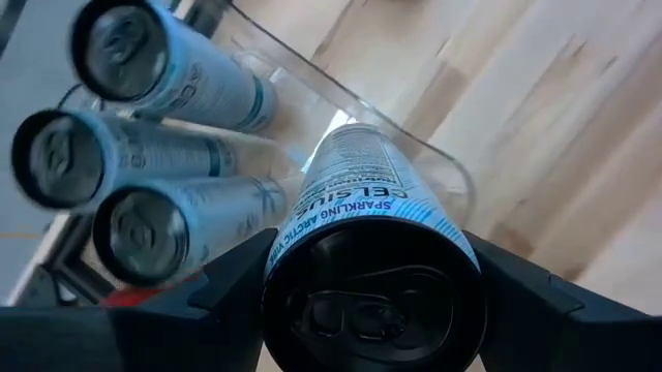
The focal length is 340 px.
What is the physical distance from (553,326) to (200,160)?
0.24m

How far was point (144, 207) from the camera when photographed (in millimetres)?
167

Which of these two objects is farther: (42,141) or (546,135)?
(546,135)

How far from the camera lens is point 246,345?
0.08 m

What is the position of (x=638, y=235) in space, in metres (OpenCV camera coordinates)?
(0.255, 0.038, 0.278)

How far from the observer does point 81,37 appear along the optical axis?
6.43 inches

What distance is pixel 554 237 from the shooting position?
0.29 m

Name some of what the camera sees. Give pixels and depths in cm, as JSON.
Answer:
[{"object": "silver-and-blue can", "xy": [373, 211], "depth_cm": 7.7}]

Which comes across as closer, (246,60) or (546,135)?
(546,135)

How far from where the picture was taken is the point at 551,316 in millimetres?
62

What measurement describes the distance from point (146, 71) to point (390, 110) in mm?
199

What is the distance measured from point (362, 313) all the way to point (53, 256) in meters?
0.40

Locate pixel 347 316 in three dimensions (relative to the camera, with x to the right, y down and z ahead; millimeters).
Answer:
(3, 31, 81)

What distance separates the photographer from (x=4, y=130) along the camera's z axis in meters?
1.36

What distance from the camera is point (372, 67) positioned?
29.9 cm

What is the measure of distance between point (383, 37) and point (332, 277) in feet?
0.89

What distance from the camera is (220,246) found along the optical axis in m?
0.19

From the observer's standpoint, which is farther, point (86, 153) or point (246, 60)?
point (246, 60)
